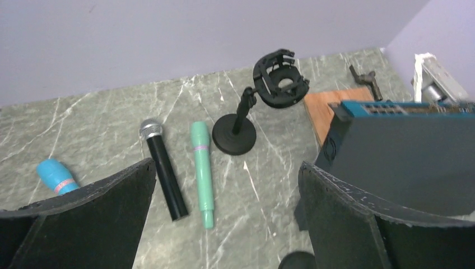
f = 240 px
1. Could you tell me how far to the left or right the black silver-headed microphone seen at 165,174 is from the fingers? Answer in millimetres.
Left: 144 millimetres.
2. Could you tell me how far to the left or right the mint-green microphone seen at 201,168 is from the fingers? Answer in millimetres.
Left: 71 millimetres.
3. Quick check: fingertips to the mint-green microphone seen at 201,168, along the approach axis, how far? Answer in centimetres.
19.5 centimetres.
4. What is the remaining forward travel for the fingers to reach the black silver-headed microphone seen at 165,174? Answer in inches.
6.9 inches.
